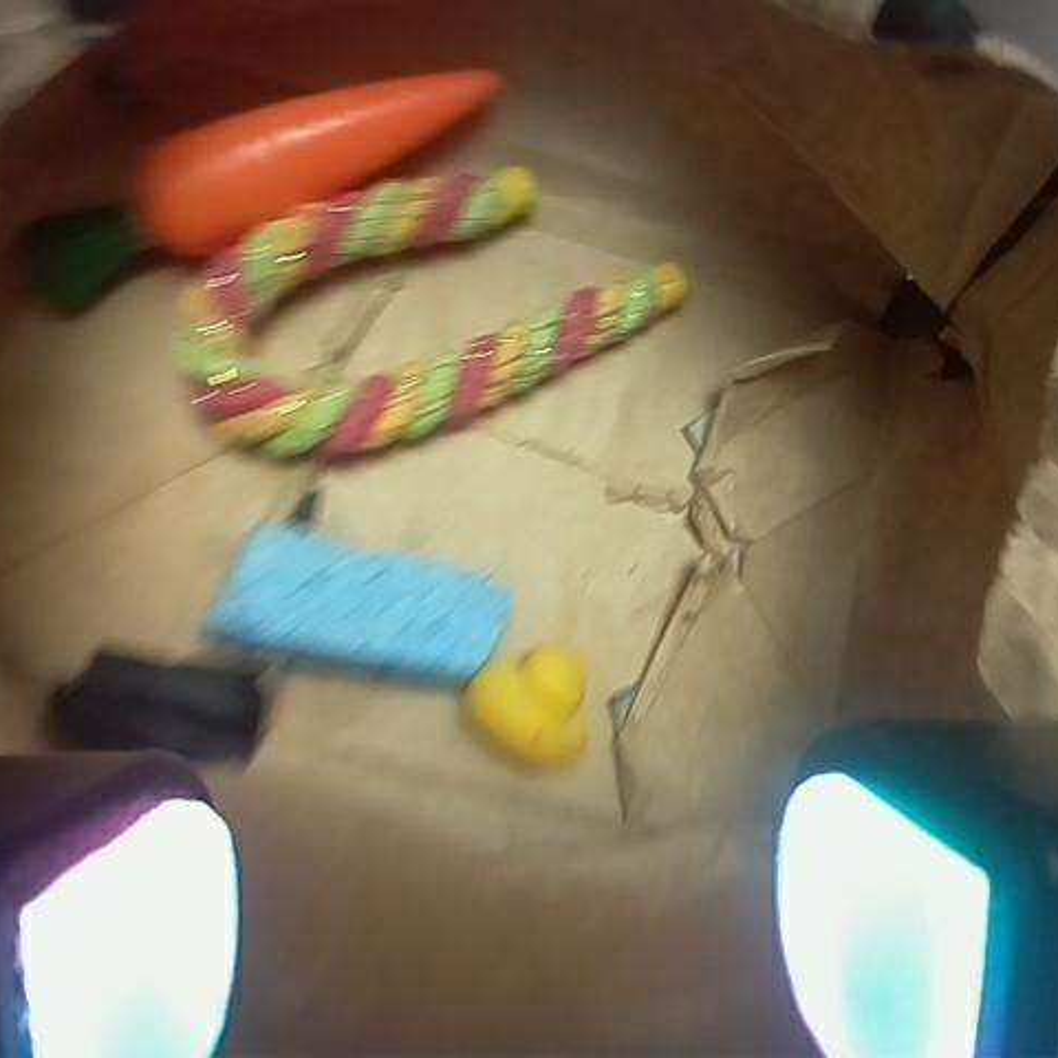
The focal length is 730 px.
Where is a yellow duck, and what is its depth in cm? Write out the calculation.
Position in the image: (523, 704)
Endpoints: (468, 707), (580, 703)
Size in the image = √((580 - 468)² + (707 - 703)²) = 112 px
Physical size ≈ 2.8 cm
Depth = focal length · physical size / size in the image = 730 · 2.8 / 112 = 18.2 cm
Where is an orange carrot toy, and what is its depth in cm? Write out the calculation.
Position in the image: (230, 175)
Endpoints: (33, 266), (460, 71)
Size in the image = √((460 - 33)² + (266 - 71)²) = 469 px
Physical size ≈ 12.3 cm
Depth = focal length · physical size / size in the image = 730 · 12.3 / 469 = 19.1 cm
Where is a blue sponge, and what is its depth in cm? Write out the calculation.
Position in the image: (314, 600)
Endpoints: (230, 578), (495, 646)
Size in the image = √((495 - 230)² + (646 - 578)²) = 274 px
Physical size ≈ 6.5 cm
Depth = focal length · physical size / size in the image = 730 · 6.5 / 274 = 17.3 cm
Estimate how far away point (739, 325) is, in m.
0.212
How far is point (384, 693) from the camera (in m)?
0.193
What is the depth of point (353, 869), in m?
0.188
